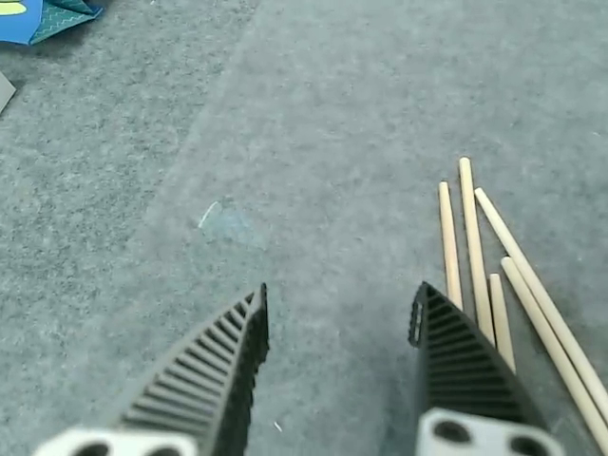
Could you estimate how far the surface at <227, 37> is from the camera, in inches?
12.9 inches
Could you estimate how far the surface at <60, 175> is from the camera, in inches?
10.9 inches
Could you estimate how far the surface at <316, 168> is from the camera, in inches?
9.9 inches
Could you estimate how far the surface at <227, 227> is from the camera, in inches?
9.4 inches
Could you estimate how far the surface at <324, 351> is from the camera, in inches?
7.8 inches
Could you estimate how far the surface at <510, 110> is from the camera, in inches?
10.0 inches
